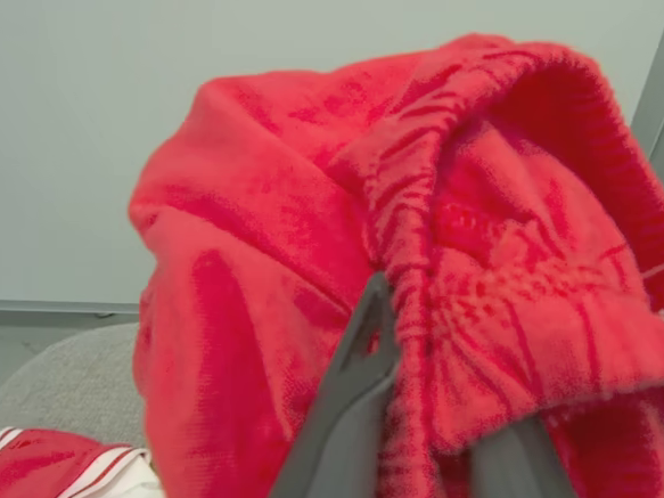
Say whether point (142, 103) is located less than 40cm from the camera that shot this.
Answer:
nope
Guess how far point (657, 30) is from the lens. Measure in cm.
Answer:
44.7cm
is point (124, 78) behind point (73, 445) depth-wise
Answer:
yep
